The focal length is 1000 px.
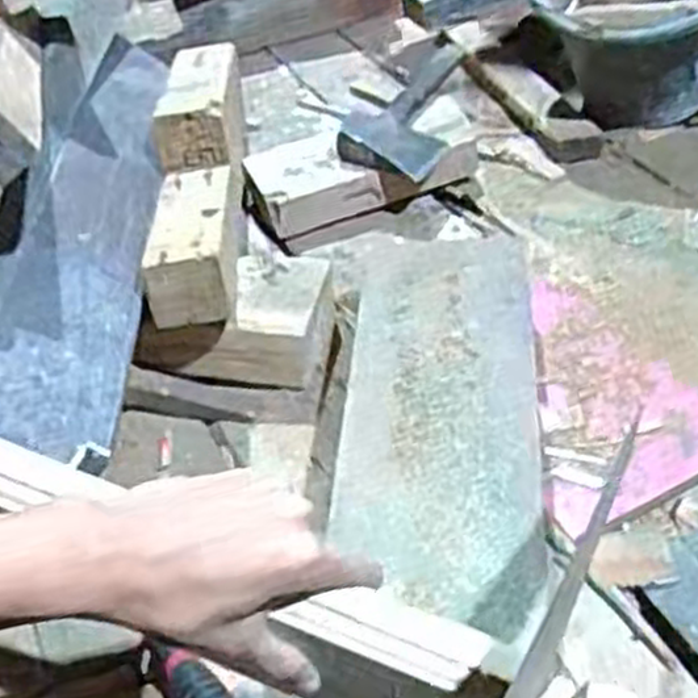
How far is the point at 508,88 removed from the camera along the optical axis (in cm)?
115.9

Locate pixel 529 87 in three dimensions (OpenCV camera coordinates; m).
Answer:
(0.209, -0.302, 1.157)

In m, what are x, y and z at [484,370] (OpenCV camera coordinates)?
(0.103, 0.016, 0.754)

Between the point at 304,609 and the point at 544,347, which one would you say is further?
the point at 544,347

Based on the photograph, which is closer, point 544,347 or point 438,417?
point 438,417

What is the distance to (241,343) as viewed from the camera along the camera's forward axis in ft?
2.817

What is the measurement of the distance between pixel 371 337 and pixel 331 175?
313mm

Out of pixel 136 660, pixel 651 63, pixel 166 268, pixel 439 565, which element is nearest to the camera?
pixel 439 565

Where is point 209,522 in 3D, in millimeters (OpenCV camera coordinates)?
(-60, 75, 430)

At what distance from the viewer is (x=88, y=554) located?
40.6 cm

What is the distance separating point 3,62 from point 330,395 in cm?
37.9

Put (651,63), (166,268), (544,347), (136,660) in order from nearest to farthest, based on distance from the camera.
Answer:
(136,660)
(166,268)
(544,347)
(651,63)

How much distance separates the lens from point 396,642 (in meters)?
0.446

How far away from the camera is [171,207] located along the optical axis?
916 millimetres

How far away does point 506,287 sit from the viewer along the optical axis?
0.830 meters

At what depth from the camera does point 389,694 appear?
47.5 centimetres

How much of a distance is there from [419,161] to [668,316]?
0.325 metres

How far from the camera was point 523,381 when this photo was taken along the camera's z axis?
2.427 feet

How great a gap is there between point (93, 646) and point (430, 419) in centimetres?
28.6

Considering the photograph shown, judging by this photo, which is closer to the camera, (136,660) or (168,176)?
(136,660)

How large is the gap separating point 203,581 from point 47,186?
1.747ft

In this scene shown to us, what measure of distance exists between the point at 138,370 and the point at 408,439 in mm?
295

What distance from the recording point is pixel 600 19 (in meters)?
1.031
